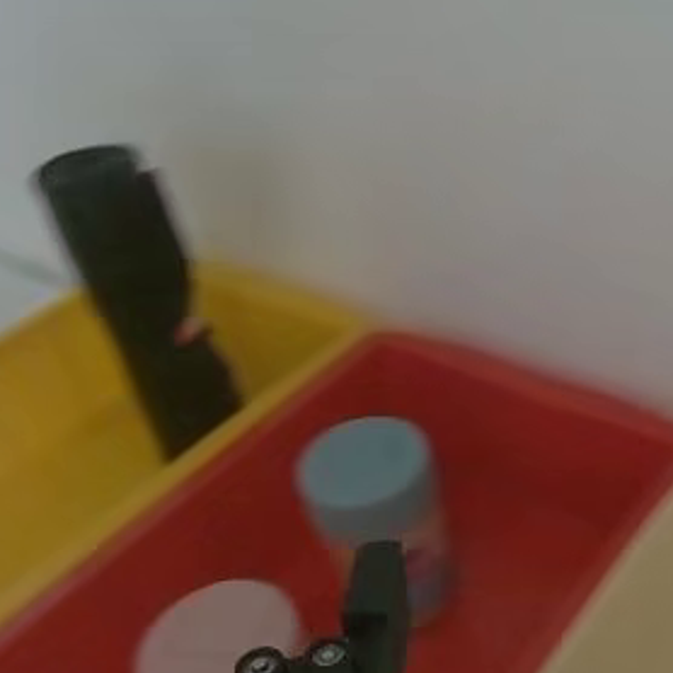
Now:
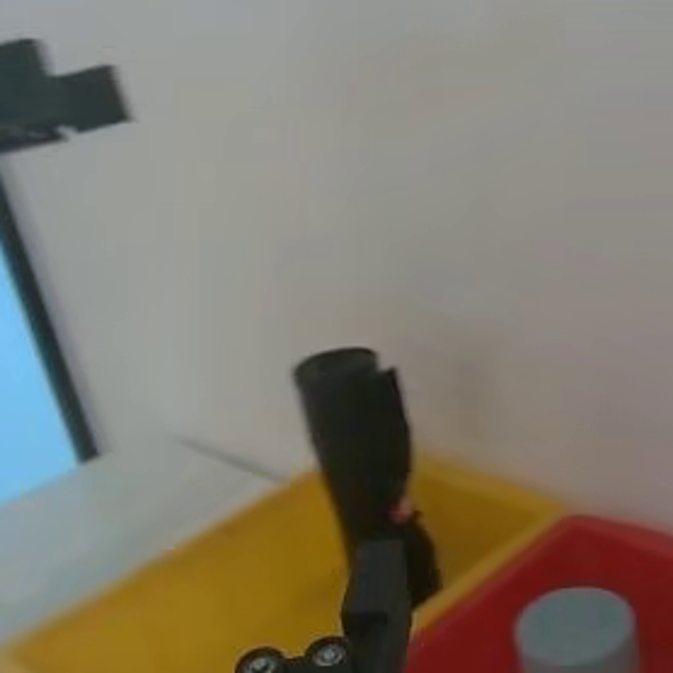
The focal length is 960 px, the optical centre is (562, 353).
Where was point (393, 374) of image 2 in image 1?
[153, 177]
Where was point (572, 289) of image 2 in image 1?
[363, 75]
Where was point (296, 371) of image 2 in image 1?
[40, 174]
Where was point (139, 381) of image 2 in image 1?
out of view
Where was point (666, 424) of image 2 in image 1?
[475, 233]
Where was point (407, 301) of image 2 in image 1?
[182, 86]
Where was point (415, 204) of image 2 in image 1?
out of view
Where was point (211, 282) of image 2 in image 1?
out of view
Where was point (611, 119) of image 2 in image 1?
out of view
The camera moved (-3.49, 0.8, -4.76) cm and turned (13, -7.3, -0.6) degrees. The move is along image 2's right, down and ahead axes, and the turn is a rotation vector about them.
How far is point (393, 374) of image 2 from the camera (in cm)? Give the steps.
In image 1: (153, 177)
Lens distortion: small
With the camera's turn undone = (153, 177) rotated by (-13, 7.3, 0.6) degrees = (297, 396)
Shift in x = 297 - 393 = -96 px
Pixels from centre = 297 - 562 = -265 px
Depth = (focal length · move right - pixels from centre · move ahead) / shift = (960 · (-3.49) - (-265) · (-4.76)) / (-96) = (-3350.4 - 1261.4) / (-96) = -4611.8 / (-96) = 48.0 cm
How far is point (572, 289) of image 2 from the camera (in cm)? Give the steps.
In image 1: (363, 75)
Lens distortion: small
With the camera's turn undone = (363, 75) rotated by (-13, 7.3, 0.6) degrees = (495, 302)
Shift in x = 495 - 572 = -77 px
Pixels from centre = 495 - 562 = -67 px
Depth = (focal length · move right - pixels from centre · move ahead) / shift = (960 · (-3.49) - (-67) · (-4.76)) / (-77) = (-3350.4 - 318.92) / (-77) = -3669.32 / (-77) = 47.7 cm
